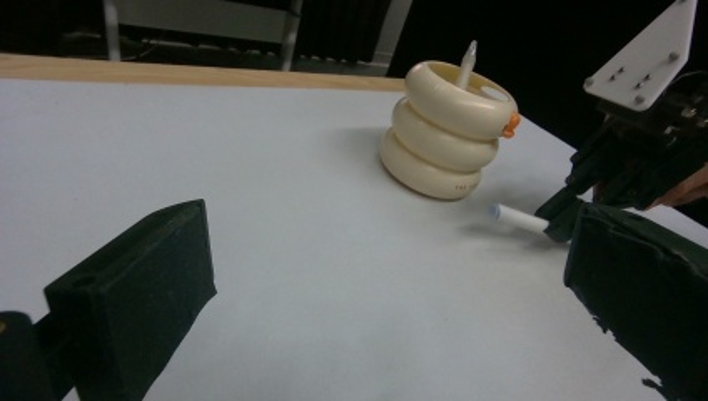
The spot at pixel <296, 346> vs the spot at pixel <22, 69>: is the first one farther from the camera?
No.

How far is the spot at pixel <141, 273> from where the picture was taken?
6.1 cm.

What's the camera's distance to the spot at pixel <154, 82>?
39.1 cm.

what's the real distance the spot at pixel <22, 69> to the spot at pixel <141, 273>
40.6 cm.

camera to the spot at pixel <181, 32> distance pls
186.6 cm.

